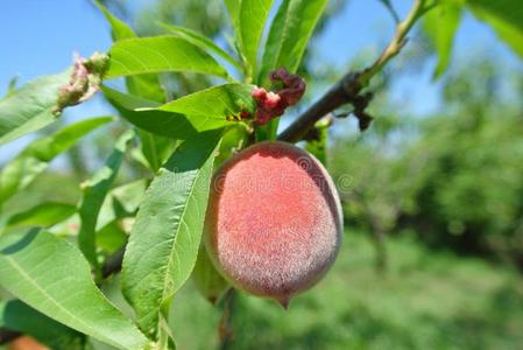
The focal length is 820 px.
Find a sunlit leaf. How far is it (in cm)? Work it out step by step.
Location: (169, 230)
Edge pixels: (139, 323), (206, 132)
Size in pixels = sqrt((206 - 139)^2 + (323 - 132)^2) = 202 px
True size ≈ 7.9 cm
Depth = focal length * true size / size in pixels = 820 * 7.9 / 202 = 32.1 cm
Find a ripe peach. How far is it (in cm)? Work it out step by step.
Location: (273, 221)
Edge pixels: (270, 141), (277, 300)
Size in pixels = sqrt((277 - 270)^2 + (300 - 141)^2) = 159 px
True size ≈ 6.5 cm
Depth = focal length * true size / size in pixels = 820 * 6.5 / 159 = 33.5 cm
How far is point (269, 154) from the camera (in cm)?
34.3
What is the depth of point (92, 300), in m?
0.322
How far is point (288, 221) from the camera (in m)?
0.329
